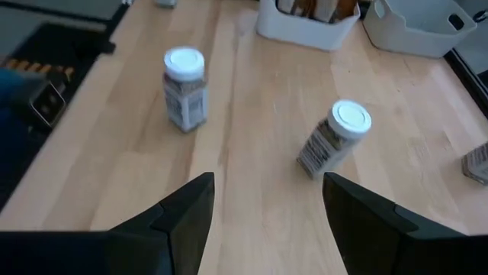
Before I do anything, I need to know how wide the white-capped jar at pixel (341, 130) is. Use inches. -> 1.8 inches.
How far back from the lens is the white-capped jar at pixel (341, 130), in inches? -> 10.3 inches.
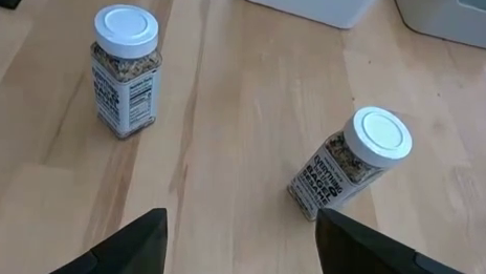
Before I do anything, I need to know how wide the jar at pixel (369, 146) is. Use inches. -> 1.8 inches.
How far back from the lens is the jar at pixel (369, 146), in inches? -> 8.9 inches.
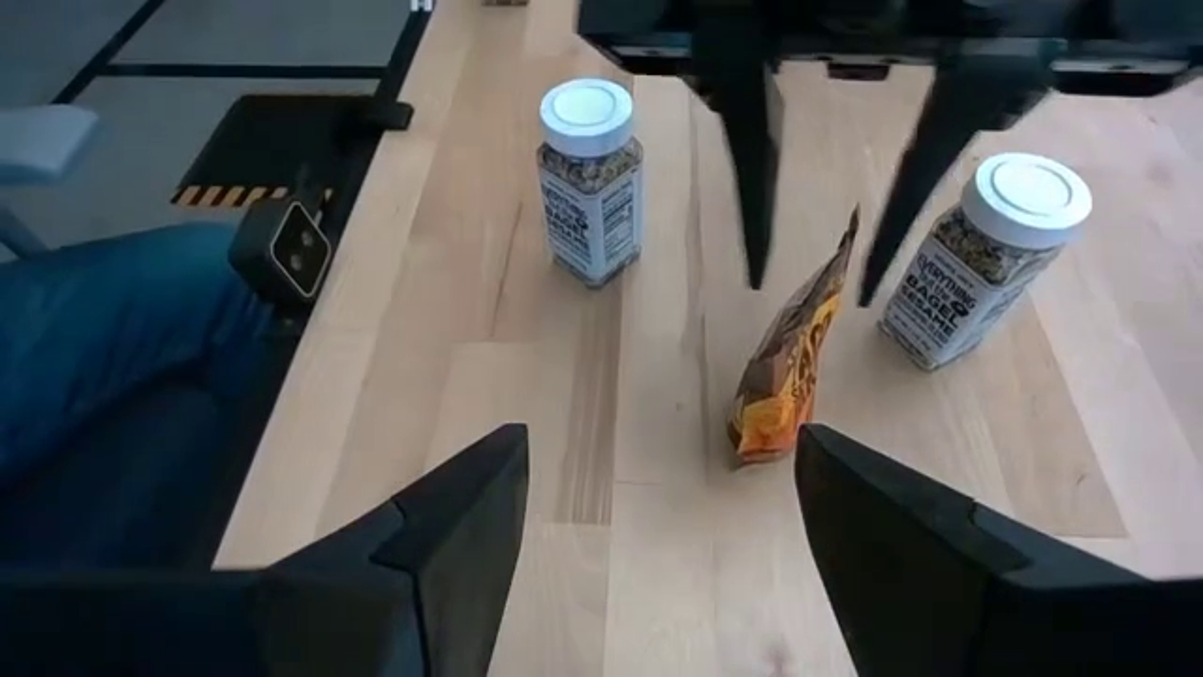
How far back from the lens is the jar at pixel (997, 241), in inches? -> 9.9 inches.
